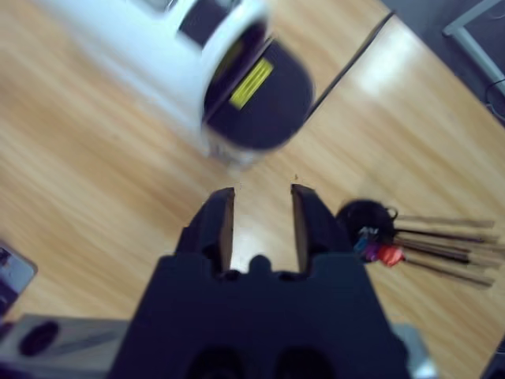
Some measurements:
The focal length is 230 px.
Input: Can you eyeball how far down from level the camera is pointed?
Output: 81 degrees
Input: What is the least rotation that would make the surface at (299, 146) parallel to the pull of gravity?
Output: 90 degrees
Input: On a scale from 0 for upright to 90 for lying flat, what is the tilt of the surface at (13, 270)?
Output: 87 degrees
